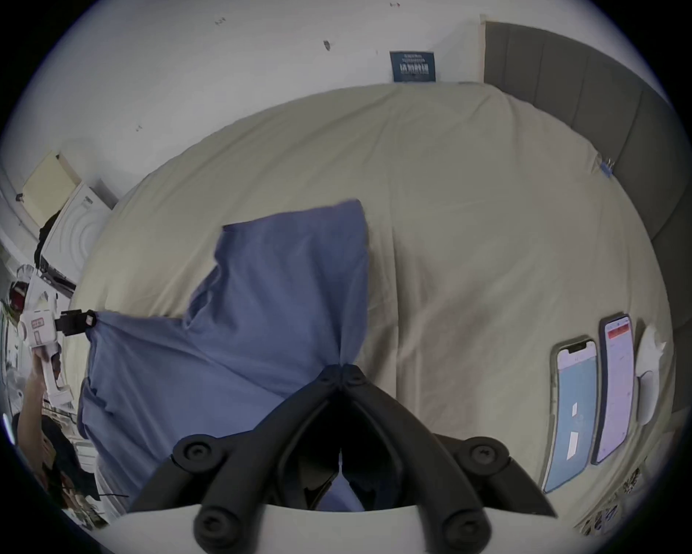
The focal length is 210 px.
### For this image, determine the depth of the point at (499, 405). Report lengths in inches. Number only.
4.5

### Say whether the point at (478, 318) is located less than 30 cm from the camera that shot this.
Yes

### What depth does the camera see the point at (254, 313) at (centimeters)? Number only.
17.7

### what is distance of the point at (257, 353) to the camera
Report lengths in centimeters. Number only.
16.2

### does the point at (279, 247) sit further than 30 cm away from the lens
No

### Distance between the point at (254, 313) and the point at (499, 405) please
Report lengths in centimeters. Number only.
22.5

